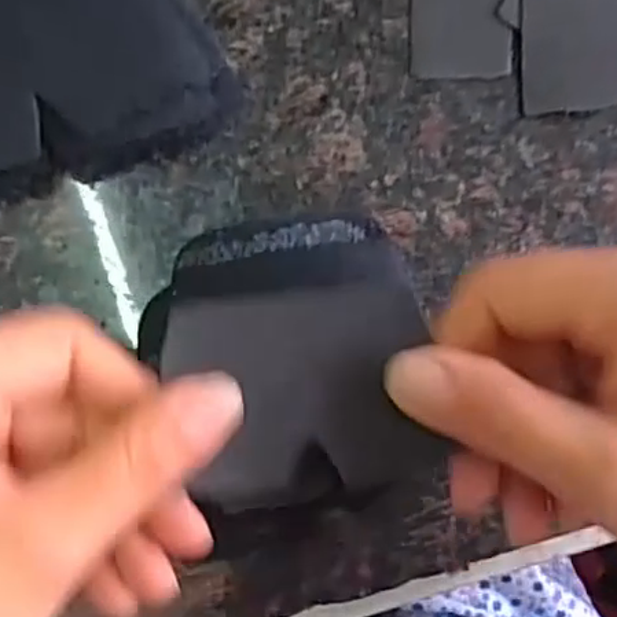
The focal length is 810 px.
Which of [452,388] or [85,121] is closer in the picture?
[452,388]

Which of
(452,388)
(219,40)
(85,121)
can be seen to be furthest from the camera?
(219,40)

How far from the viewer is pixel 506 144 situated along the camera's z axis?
315mm

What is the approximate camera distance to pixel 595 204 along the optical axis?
31.7 centimetres

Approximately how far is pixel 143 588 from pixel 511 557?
17.7 centimetres

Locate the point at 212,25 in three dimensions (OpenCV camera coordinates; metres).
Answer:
(-0.033, -0.097, 0.304)

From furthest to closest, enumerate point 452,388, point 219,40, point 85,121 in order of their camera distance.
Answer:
point 219,40 > point 85,121 > point 452,388

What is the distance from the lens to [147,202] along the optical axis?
0.297 metres

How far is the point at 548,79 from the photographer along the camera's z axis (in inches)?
12.46

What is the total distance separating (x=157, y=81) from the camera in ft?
0.907

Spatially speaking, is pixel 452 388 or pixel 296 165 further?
pixel 296 165

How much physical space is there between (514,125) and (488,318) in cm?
12.8

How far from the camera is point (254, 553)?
289mm

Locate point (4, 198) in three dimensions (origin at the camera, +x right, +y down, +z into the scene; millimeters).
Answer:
(-104, -36, 290)

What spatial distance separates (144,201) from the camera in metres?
0.296

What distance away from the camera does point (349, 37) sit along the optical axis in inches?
12.23

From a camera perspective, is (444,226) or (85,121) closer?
(85,121)

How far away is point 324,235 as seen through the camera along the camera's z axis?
0.273 meters

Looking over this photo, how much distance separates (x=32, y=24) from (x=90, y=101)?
0.028 metres

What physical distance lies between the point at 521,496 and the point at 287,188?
0.141 m

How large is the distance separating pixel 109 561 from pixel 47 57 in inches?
6.26

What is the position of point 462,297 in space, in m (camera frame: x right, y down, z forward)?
(0.041, -0.002, 0.217)

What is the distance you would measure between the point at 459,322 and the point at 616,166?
0.143m
